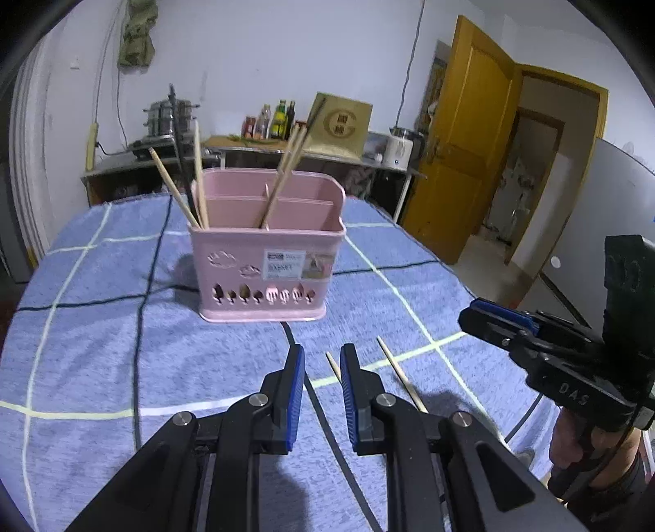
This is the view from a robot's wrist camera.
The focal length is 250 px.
- yellow door (x, y): <463, 135>
- pink utensil holder pixel: <266, 254>
- sensor-to-point <299, 263> distance: 23.7 cm.
